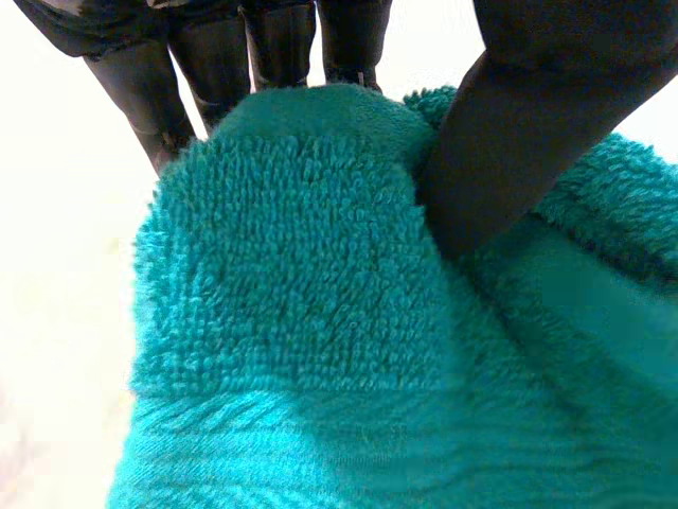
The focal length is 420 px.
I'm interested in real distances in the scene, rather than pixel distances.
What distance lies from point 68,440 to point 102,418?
40mm

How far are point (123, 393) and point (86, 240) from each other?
7.50 inches

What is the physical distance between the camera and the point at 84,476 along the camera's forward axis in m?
0.466

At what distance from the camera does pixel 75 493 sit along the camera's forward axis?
46.2cm

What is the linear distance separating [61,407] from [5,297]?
14.2 centimetres

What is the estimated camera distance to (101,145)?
0.523m

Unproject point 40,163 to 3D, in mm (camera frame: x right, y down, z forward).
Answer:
(-365, -115, 503)

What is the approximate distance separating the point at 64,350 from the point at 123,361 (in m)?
0.066

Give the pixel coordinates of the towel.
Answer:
(296, 350)

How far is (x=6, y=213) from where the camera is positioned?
48.6 centimetres

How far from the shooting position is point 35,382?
0.468 meters

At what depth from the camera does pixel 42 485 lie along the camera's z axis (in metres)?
0.456

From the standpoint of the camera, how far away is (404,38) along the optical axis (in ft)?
2.151

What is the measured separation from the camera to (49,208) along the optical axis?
49.8 cm

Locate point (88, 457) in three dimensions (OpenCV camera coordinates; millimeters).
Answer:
(-287, 228, 470)
